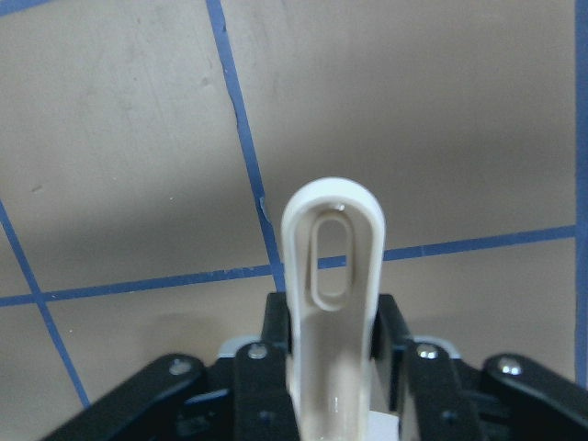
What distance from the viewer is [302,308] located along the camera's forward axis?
0.482ft

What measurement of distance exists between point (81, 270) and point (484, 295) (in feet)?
1.141

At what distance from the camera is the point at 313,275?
0.143 m

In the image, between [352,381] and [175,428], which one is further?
[352,381]

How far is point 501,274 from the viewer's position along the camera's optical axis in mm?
330

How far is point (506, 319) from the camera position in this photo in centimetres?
33.3

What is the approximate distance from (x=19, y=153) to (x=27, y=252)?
9.2 centimetres

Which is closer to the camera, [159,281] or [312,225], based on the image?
[312,225]

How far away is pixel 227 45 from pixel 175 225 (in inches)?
5.93

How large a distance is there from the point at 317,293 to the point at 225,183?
21.1cm

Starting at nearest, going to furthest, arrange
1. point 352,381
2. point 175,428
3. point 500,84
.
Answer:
point 175,428 → point 352,381 → point 500,84

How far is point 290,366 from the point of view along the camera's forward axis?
0.143 meters

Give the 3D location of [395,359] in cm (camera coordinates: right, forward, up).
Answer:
(2.7, 11.8, -3.9)

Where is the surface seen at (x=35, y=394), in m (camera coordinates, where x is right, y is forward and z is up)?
(-0.268, 0.432, -0.179)

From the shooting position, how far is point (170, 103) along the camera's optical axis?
327mm

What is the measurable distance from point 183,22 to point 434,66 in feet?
0.595

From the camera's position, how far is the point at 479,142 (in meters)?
0.309

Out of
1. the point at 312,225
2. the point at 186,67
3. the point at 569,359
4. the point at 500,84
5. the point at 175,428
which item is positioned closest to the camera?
the point at 175,428

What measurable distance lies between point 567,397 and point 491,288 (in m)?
0.255

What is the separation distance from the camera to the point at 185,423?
3.95 inches

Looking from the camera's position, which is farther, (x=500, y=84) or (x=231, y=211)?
(x=231, y=211)

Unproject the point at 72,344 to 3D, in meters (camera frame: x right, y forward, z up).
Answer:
(-0.219, 0.410, -0.122)

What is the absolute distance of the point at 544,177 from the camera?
312mm
